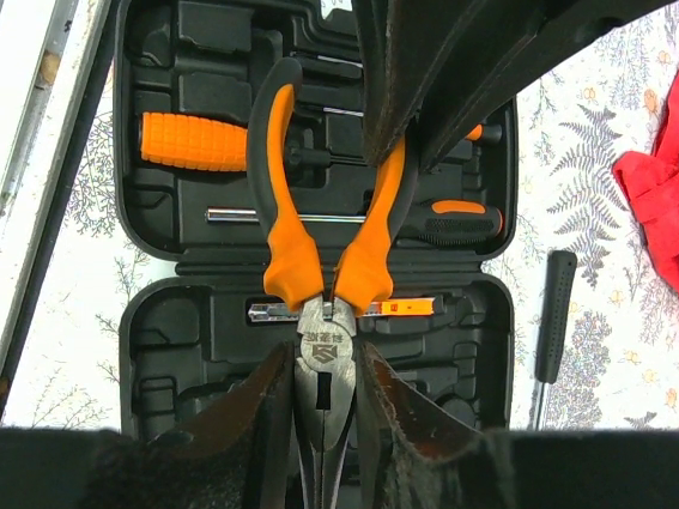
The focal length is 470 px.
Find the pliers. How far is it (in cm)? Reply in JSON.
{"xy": [325, 371], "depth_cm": 13.6}
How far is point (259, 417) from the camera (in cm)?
8.6
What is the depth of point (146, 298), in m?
0.235
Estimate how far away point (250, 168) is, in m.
0.154
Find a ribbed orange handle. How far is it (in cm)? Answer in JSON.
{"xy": [177, 140], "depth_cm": 23.2}
